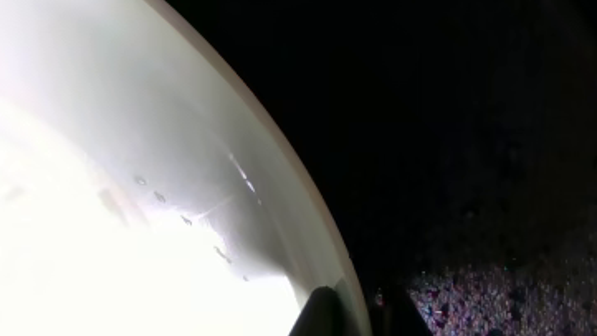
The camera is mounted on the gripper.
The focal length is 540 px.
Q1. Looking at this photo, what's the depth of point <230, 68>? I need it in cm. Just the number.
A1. 9.4

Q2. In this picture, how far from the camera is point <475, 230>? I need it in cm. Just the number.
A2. 10.1

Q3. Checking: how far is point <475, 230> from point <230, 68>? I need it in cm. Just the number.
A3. 5.5

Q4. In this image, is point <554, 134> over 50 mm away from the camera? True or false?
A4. true

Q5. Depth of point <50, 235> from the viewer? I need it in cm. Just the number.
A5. 10.8

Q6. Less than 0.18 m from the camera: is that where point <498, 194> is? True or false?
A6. true

